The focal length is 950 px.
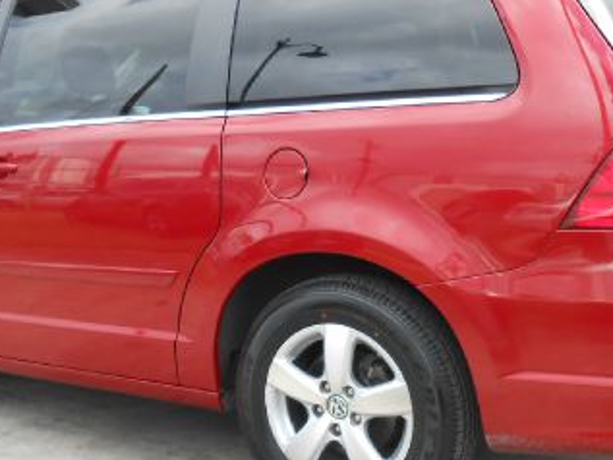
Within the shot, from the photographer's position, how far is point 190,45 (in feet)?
9.88

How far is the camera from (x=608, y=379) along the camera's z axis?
2352 millimetres

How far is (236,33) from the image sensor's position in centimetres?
292

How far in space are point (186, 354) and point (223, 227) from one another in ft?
1.43

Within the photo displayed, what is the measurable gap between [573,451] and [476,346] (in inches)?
13.7

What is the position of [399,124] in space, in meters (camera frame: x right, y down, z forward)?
(0.25, -0.28, 2.55)

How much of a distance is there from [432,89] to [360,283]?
0.56 m

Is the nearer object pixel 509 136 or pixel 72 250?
pixel 509 136

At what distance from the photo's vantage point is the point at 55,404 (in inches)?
153

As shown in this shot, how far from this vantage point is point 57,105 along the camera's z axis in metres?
3.28

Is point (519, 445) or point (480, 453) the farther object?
point (480, 453)

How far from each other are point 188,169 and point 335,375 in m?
0.77

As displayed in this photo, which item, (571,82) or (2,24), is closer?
(571,82)

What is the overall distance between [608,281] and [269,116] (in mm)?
1048

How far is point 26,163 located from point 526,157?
5.74 ft

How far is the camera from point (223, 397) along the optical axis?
116 inches

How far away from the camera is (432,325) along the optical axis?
2.55 m

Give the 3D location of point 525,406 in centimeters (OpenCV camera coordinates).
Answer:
(55, 45, 244)

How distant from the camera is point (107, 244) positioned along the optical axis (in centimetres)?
304

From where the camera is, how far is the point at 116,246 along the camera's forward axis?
3.02m

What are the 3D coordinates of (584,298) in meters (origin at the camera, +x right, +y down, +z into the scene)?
(0.67, 0.17, 2.33)
